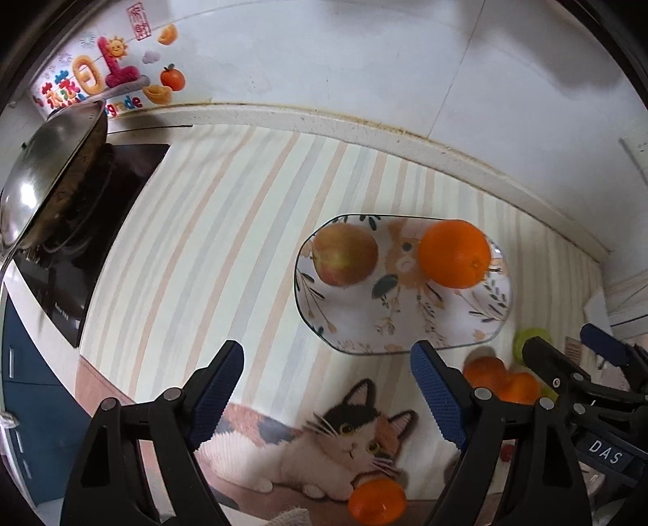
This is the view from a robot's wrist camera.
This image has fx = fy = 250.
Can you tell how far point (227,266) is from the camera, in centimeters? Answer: 29.1
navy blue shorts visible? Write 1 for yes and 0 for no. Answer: 0
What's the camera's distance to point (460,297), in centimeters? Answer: 28.0
